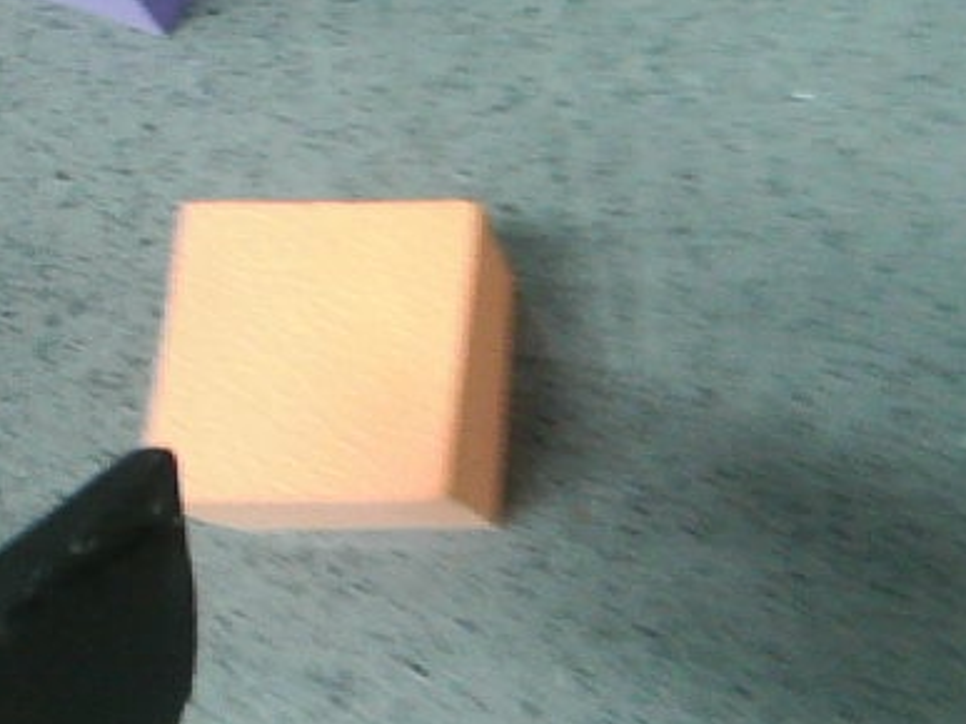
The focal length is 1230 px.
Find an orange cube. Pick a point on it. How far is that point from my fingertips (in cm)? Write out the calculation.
Where the fingertips would meet: at (615, 523), depth: about 11.7 cm
Orange cube: at (330, 355), depth: about 23.6 cm
Ahead = object depth - fingertip depth = 23.6 - 11.7 = 11.9 cm
Right of the fingertips: about -5.1 cm
Down from the fingertips: about 0.1 cm
Total distance = sqrt(ahead^2 + right^2 + down^2) = sqrt(11.9^2 + (-5.1)^2 + 0.1^2) = 12.9 cm
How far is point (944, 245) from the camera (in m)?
0.301
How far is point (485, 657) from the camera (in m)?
0.273
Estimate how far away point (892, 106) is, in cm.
31.5
